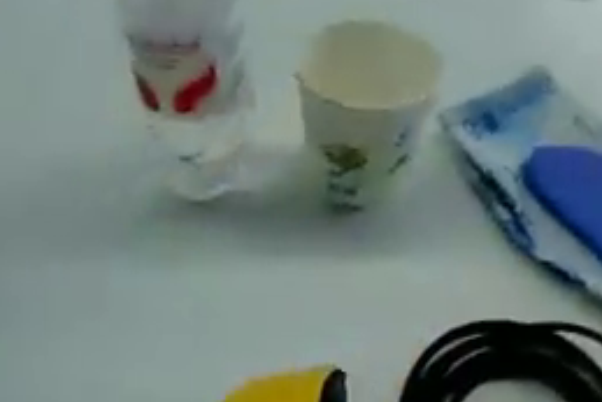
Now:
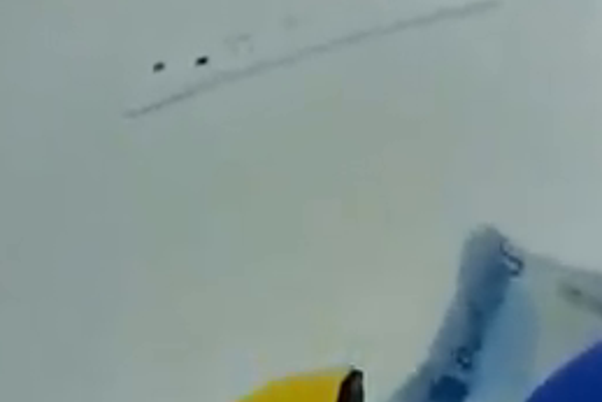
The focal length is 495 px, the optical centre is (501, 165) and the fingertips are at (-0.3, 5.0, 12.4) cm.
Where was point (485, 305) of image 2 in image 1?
[525, 97]
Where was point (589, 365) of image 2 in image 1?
[574, 155]
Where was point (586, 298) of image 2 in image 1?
[586, 127]
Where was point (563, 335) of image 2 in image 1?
[563, 133]
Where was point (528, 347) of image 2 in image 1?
[542, 126]
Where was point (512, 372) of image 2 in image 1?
[529, 133]
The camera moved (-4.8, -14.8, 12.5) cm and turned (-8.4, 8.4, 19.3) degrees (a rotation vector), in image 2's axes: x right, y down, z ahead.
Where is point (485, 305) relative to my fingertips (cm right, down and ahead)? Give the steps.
Match in image 1: (525, 97)
Lens distortion: small
With the camera's turn undone = (525, 97) rotated by (8.4, -8.4, -19.3) degrees = (416, 30)
Shift in y = 30 - 305 = -275 px
Pixels from centre = 30 - 165 = -135 px
Depth = (focal length * move down - pixels from centre * move ahead) / shift = (495 * (-14.8) - (-135) * 12.5) / (-275) = (-7326 - (-1687.5)) / (-275) = -5638.5 / (-275) = 20.5 cm
Right of the camera ~ -0.7 cm
Down from the camera ~ 6.0 cm
Offset = (right, down, depth) - fingertips = (-0.7, 6.0, 20.5) - (-0.3, 5.0, 12.4) = (-0.4, 1.0, 8.1) cm
Between the fingers? no
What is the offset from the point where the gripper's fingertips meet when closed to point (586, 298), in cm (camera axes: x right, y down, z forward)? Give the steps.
Match in image 1: (586, 127)
Lens distortion: small
With the camera's turn undone = (586, 127) rotated by (8.4, -8.4, -19.3) degrees = (485, 40)
Shift in y = 40 - 298 = -258 px
Pixels from centre = 40 - 165 = -125 px
Depth = (focal length * move down - pixels from centre * move ahead) / shift = (495 * (-14.8) - (-125) * 12.5) / (-258) = (-7326 - (-1562.5)) / (-258) = -5763.5 / (-258) = 22.3 cm
Right of the camera ~ 4.0 cm
Down from the camera ~ 6.2 cm
Offset = (right, down, depth) - fingertips = (4.0, 6.2, 22.3) - (-0.3, 5.0, 12.4) = (4.3, 1.2, 9.9) cm
Between the fingers? no
